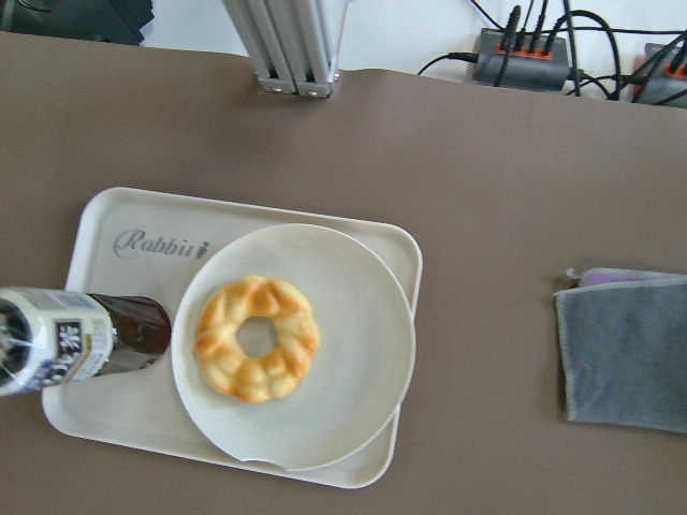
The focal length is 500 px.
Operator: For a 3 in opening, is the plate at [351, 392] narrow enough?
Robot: Nope
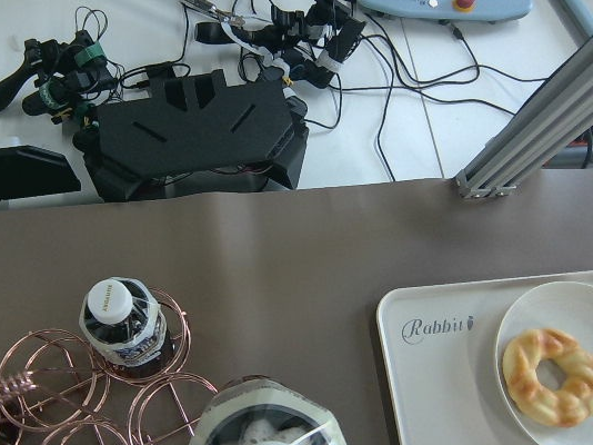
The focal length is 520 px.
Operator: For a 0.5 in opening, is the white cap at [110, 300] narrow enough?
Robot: Nope
